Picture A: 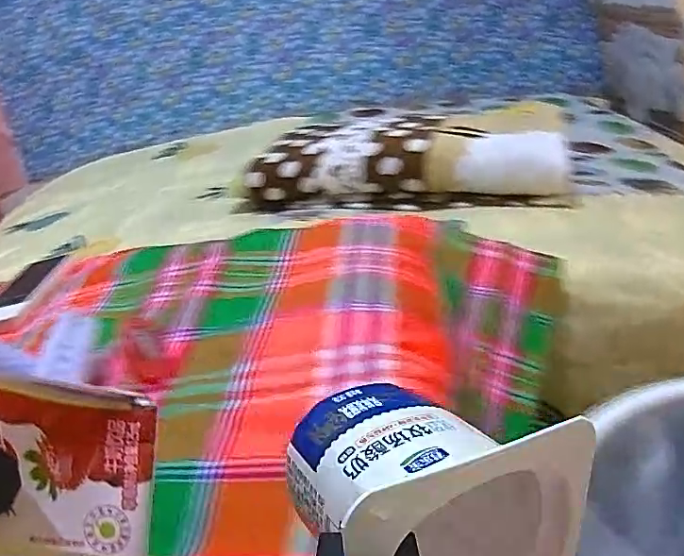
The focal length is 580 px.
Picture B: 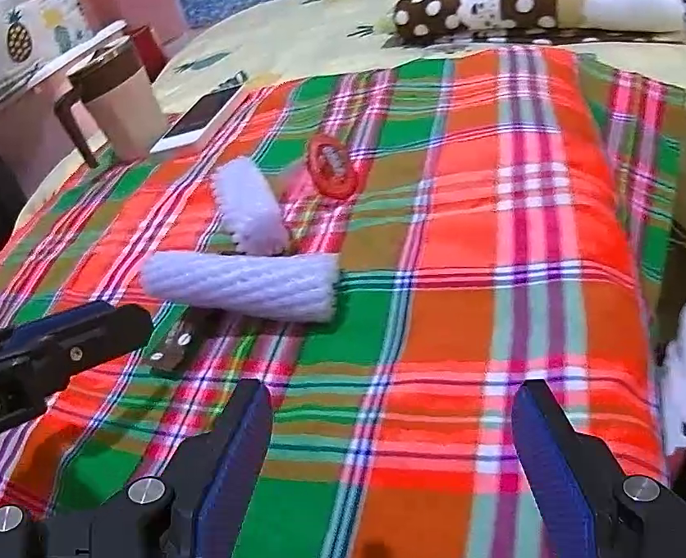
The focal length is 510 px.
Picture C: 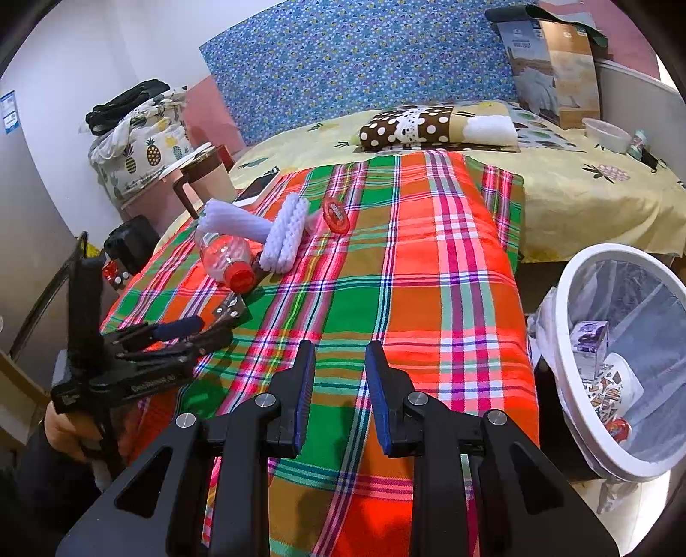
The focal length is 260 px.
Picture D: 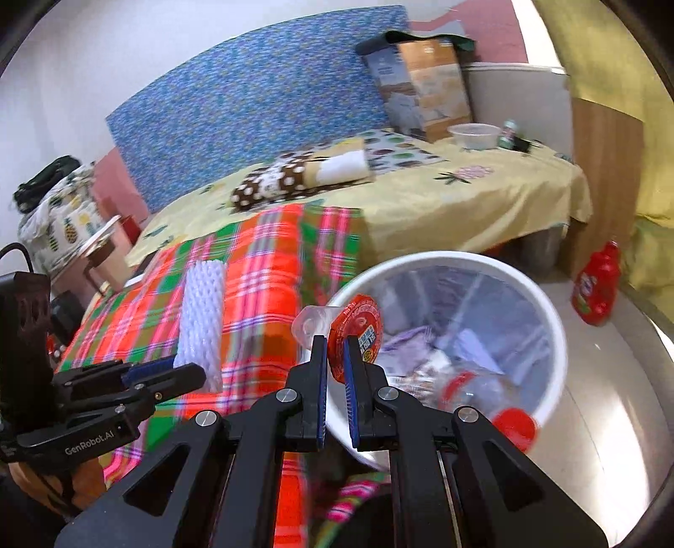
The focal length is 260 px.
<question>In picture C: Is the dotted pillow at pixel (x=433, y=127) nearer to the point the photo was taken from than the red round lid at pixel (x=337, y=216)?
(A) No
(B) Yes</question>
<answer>(A) No</answer>
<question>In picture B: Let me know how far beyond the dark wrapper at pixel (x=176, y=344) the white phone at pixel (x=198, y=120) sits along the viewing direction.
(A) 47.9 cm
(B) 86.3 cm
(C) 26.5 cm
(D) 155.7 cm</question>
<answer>(C) 26.5 cm</answer>
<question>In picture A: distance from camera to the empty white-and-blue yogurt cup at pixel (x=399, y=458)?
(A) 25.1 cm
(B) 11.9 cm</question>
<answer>(B) 11.9 cm</answer>
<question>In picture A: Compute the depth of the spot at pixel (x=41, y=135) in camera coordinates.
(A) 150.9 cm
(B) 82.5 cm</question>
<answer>(A) 150.9 cm</answer>
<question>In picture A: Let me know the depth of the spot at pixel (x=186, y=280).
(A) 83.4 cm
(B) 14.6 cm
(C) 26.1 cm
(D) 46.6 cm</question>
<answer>(D) 46.6 cm</answer>
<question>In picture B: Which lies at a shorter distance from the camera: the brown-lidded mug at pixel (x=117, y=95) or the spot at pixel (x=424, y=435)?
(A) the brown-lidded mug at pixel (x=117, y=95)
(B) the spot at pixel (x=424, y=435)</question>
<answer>(B) the spot at pixel (x=424, y=435)</answer>
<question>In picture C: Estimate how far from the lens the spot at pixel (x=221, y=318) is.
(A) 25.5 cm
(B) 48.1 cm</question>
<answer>(A) 25.5 cm</answer>
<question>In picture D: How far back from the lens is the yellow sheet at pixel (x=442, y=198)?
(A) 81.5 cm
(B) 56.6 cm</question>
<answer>(B) 56.6 cm</answer>
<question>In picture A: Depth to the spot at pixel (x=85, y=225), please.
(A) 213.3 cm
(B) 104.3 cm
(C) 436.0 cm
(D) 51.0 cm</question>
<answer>(B) 104.3 cm</answer>
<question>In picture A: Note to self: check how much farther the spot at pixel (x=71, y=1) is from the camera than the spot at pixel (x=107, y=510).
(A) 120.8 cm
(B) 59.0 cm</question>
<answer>(A) 120.8 cm</answer>
